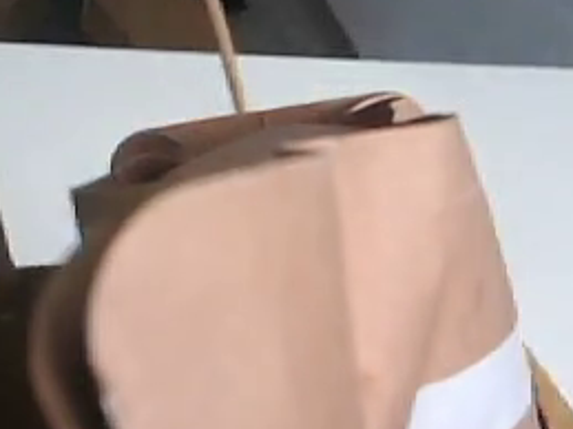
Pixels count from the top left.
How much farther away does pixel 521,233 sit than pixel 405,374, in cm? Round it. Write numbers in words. Sixty-three centimetres
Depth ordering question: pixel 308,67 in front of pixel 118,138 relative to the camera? No
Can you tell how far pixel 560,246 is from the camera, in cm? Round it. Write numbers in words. Seventy-four centimetres
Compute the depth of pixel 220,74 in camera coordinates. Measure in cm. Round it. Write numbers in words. Eighty-two centimetres
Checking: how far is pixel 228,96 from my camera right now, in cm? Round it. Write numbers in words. Eighty centimetres
